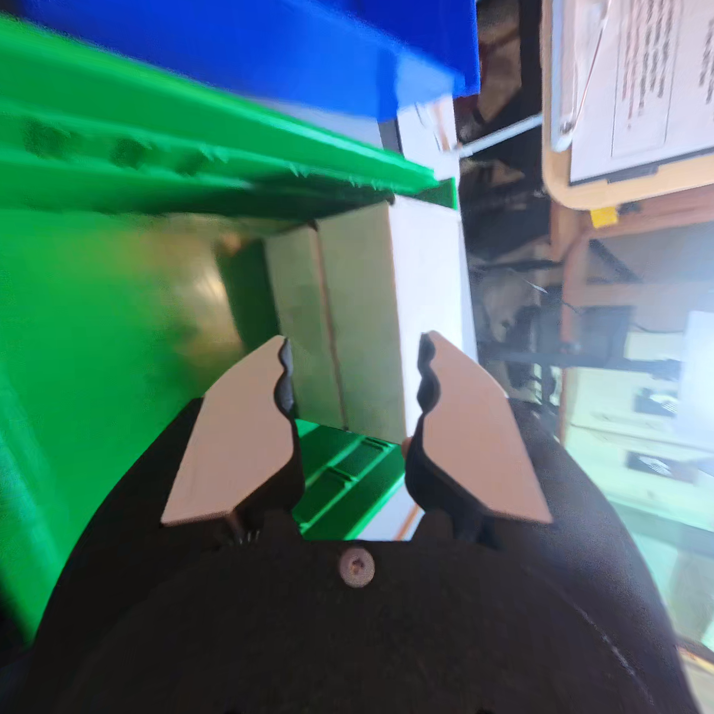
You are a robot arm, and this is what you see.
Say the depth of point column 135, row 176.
130 mm
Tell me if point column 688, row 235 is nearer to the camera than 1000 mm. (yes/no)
no
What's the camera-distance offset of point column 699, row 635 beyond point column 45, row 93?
3603 mm
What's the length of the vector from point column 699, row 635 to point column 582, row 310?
4885 mm
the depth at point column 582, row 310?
2036 mm
